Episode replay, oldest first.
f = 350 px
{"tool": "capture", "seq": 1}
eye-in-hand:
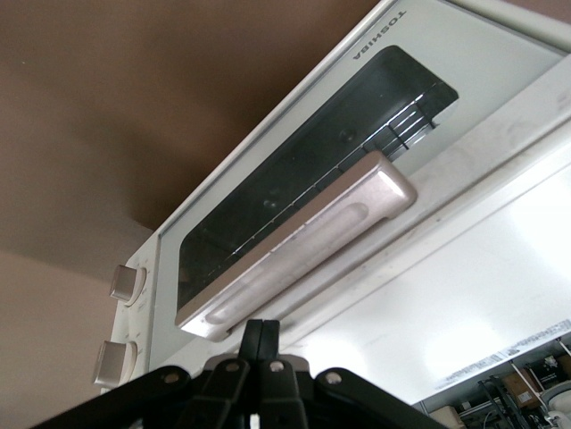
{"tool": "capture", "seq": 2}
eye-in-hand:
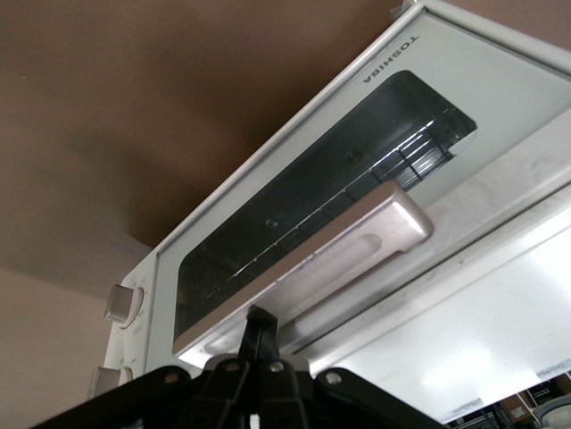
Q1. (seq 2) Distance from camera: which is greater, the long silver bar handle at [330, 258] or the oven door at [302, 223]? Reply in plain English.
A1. The oven door, by depth.

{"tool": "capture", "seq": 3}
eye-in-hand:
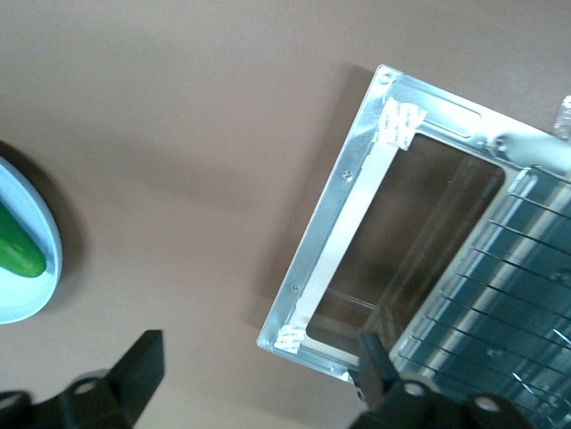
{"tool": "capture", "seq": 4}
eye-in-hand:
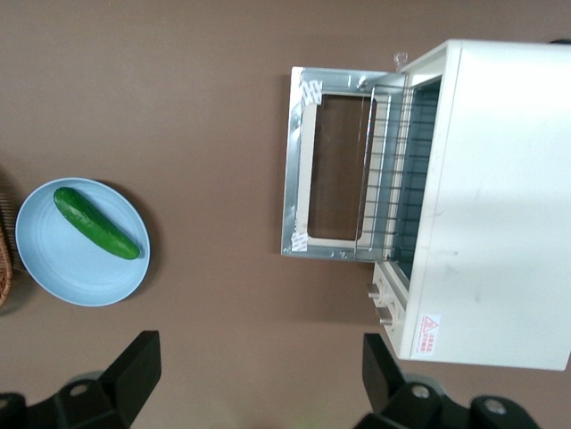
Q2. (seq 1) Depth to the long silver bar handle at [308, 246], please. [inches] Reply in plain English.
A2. Somewhere near 5.9 inches.

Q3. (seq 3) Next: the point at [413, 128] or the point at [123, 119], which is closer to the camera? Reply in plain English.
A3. I'd say the point at [413, 128].

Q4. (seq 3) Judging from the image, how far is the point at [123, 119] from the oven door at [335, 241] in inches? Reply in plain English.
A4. Roughly 8.9 inches.

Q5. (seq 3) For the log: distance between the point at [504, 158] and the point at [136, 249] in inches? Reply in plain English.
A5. Looks like 14.1 inches.

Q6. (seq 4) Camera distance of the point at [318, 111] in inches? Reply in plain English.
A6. The depth is 21.4 inches.

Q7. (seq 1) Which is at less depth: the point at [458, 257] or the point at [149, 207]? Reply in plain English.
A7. The point at [458, 257], it seems.

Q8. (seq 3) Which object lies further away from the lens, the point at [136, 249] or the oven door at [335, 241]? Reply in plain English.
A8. Farther: the point at [136, 249]

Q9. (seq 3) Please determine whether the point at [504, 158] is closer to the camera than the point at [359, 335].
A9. Yes

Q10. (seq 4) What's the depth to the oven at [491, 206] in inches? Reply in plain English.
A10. Roughly 14.3 inches from the viewpoint.

